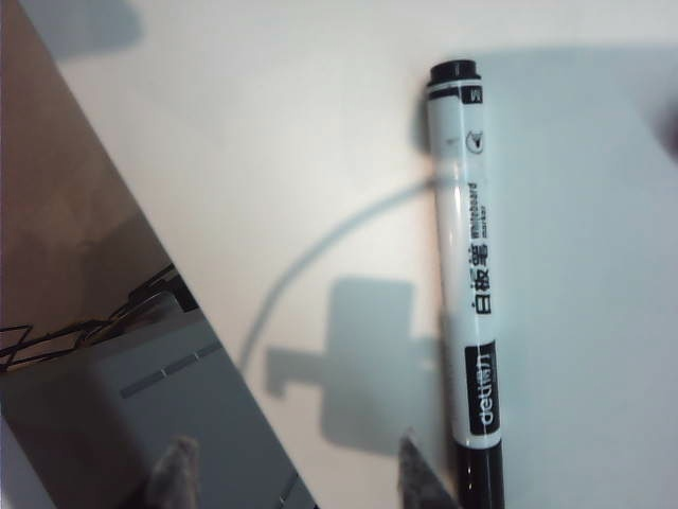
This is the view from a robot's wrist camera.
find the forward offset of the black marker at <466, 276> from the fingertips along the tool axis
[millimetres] 55 mm from the fingertips.
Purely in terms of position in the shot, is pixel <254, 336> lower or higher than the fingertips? Pixel <254, 336> is higher in the shot.
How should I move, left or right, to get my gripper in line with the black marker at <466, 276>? right
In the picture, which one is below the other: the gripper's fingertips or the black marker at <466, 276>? The gripper's fingertips appear below the black marker at <466, 276> in the picture.
